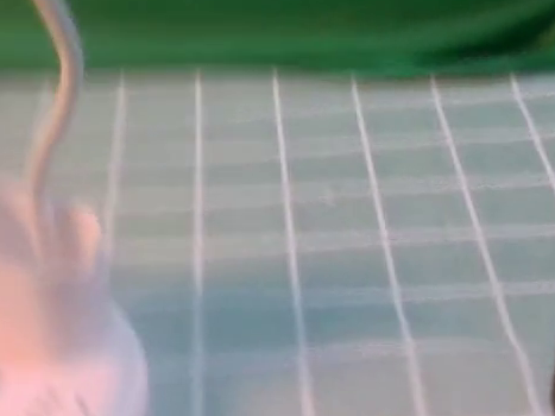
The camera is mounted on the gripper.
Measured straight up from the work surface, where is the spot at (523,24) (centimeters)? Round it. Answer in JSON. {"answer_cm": 2}
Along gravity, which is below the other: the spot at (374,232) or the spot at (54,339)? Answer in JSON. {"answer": "spot at (374,232)"}
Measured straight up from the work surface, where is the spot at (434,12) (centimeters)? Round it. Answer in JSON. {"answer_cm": 3}
